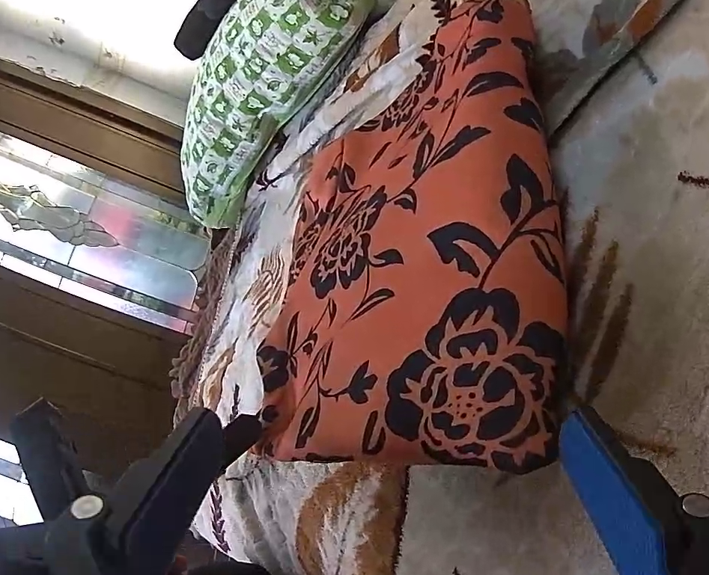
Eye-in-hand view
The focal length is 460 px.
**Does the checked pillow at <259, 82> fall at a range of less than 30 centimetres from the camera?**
No.

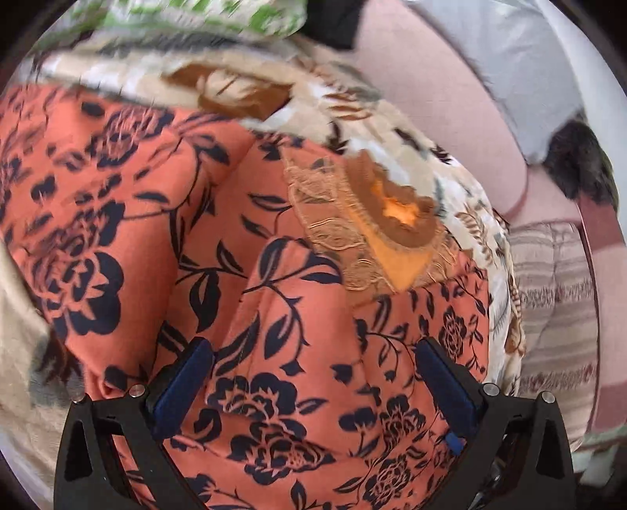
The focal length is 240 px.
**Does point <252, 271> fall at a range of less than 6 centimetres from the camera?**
No.

